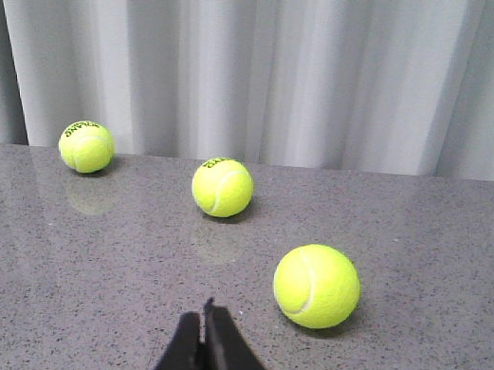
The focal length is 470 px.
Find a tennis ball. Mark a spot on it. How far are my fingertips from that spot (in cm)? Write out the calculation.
Where the fingertips would meet: pixel (209, 344), depth ~ 11.7 cm
Tennis ball: pixel (317, 284), depth ~ 35.3 cm
Forward = object depth - fingertip depth = 35.3 - 11.7 = 23.6 cm
Right of the fingertips ~ 8.8 cm
Down from the fingertips ~ 1.9 cm
Total distance = sqrt(forward**2 + right**2 + down**2) = sqrt(23.6**2 + 8.8**2 + 1.9**2) = 25.3 cm
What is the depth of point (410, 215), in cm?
53.9
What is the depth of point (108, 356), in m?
0.35
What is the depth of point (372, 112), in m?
0.64
